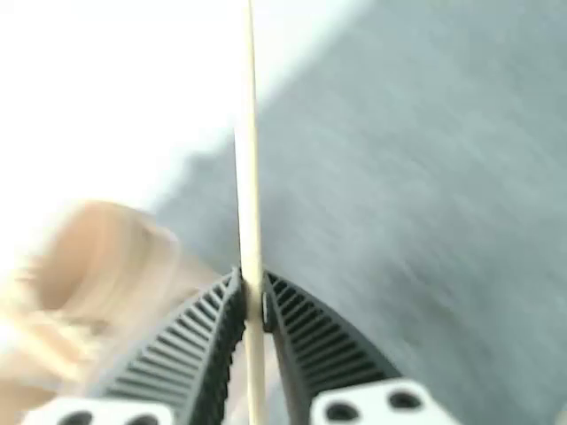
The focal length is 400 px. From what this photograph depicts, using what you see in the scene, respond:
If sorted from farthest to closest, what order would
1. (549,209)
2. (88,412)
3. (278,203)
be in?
(278,203) → (549,209) → (88,412)

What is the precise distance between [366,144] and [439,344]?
16.3cm

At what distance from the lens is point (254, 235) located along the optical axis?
12.3 cm

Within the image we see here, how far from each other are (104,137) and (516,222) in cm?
43.5

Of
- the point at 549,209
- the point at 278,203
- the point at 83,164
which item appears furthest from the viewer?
the point at 83,164

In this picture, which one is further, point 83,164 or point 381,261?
point 83,164

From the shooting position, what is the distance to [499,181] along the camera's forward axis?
27.2 cm

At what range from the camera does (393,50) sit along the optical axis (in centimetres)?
35.4

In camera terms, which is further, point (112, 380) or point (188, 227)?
point (188, 227)

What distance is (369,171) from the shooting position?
321mm

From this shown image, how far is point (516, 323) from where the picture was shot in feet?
0.786

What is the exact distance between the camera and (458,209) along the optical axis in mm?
278

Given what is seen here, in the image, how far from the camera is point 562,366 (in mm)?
222

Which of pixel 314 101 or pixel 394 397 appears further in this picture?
pixel 314 101

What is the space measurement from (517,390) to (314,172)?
0.693 feet

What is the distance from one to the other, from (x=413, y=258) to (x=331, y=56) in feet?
0.709

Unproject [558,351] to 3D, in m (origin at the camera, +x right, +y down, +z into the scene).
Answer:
(0.156, 0.077, 0.225)

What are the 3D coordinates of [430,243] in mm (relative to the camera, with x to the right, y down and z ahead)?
(103, 19, 279)

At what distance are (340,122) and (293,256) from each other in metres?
0.126

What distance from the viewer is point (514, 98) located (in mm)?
288

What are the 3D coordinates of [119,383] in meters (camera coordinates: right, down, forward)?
(-0.033, 0.034, 0.082)

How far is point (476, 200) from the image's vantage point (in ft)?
0.900

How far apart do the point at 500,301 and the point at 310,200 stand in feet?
0.516
